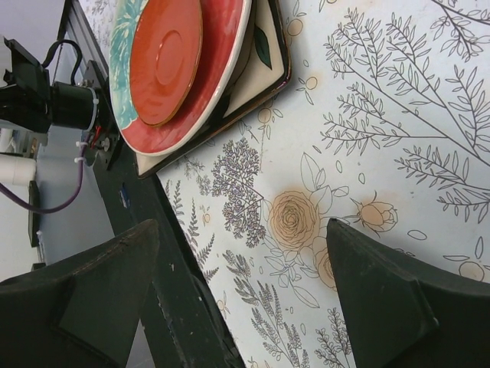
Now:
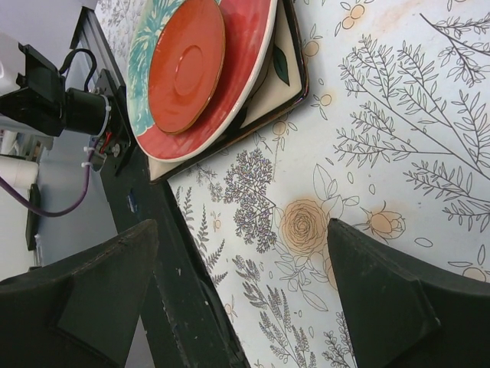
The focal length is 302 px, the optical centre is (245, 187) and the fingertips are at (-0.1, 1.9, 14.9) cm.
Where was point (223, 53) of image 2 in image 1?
[201, 37]
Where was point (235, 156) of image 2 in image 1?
[221, 147]
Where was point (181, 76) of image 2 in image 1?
[162, 64]
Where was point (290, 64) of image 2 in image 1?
[272, 45]
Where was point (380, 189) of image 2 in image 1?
[370, 178]
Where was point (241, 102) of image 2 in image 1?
[221, 89]
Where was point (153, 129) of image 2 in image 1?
[138, 122]
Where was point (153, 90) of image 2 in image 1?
[135, 80]
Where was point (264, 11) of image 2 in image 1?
out of view
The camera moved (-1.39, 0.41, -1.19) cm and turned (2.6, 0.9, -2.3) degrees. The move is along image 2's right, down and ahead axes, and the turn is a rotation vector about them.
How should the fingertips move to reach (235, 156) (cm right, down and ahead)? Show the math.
Same point in image 1: (221, 147)
Lens distortion: small
With the camera's turn undone = (221, 147) rotated by (-2.6, -0.9, 2.3) degrees = (218, 160)
Shift in x = 218 − 235 = -17 px
Pixels from centre = 218 − 245 = -27 px
Depth = (focal length × move right − pixels from centre × move ahead) ÷ shift = (302 × (-1.39) − (-27) × (-1.19)) ÷ (-17) = (-419.78 − 32.13) ÷ (-17) = -451.91 ÷ (-17) = 26.6 cm
Right of the camera = (x − centre x) × depth ÷ focal length = (235 − 245) × 26.6 ÷ 302 = -0.9 cm
Down from the camera = (y − centre y) × depth ÷ focal length = (156 − 187) × 26.6 ÷ 302 = -2.7 cm
Offset = (right, down, depth) − fingertips = (-0.9, -2.7, 26.6) − (-0.1, 1.9, 14.9) = (-0.8, -4.6, 11.7) cm
Would closing now pinch that exact spot? no
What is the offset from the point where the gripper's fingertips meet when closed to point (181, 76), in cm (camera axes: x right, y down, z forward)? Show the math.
Same point in image 1: (162, 64)
Lens distortion: small
With the camera's turn undone = (162, 64) rotated by (-2.6, -0.9, 2.3) degrees = (163, 76)
Shift in x = 163 − 181 = -18 px
Pixels from centre = 163 − 245 = -82 px
Depth = (focal length × move right − pixels from centre × move ahead) ÷ shift = (302 × (-1.39) − (-82) × (-1.19)) ÷ (-18) = (-419.78 − 97.58) ÷ (-18) = -517.36 ÷ (-18) = 28.7 cm
Right of the camera = (x − centre x) × depth ÷ focal length = (181 − 245) × 28.7 ÷ 302 = -6.1 cm
Down from the camera = (y − centre y) × depth ÷ focal length = (76 − 187) × 28.7 ÷ 302 = -10.5 cm
Offset = (right, down, depth) − fingertips = (-6.1, -10.5, 28.7) − (-0.1, 1.9, 14.9) = (-6.0, -12.4, 13.8) cm
Would closing now pinch that exact spot? no
